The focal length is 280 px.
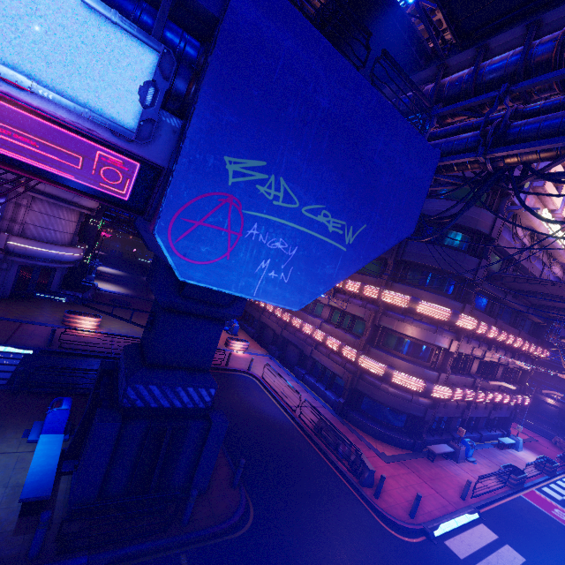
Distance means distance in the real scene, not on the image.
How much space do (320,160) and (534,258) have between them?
2452cm

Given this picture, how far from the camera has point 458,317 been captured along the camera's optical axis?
17141 mm

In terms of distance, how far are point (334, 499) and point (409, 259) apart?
14200 mm

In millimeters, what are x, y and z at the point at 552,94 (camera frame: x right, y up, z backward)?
(9905, 6890, -10375)

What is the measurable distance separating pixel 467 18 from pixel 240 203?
1158 cm

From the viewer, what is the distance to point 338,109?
6875 mm

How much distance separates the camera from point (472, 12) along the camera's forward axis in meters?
9.93

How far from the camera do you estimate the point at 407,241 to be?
63.3 ft

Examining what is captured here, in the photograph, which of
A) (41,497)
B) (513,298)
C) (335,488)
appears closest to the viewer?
(41,497)

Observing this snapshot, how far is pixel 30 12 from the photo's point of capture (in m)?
3.93

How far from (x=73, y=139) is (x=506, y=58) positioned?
13423 millimetres

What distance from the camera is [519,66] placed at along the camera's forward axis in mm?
9234

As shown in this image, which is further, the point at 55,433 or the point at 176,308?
the point at 55,433

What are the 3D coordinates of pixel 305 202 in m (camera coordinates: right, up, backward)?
(0.55, 1.96, -6.92)

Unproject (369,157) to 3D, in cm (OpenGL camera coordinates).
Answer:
(236, 339, -767)

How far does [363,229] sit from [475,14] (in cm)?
928

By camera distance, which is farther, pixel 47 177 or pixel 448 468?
pixel 448 468

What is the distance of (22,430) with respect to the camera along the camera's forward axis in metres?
9.95

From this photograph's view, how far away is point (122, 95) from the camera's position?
15.3 ft

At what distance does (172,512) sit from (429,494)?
12672 millimetres

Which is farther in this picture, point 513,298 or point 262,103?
point 513,298

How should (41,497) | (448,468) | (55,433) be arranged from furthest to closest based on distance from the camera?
1. (448,468)
2. (55,433)
3. (41,497)

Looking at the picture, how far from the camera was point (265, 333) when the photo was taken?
31.8 metres
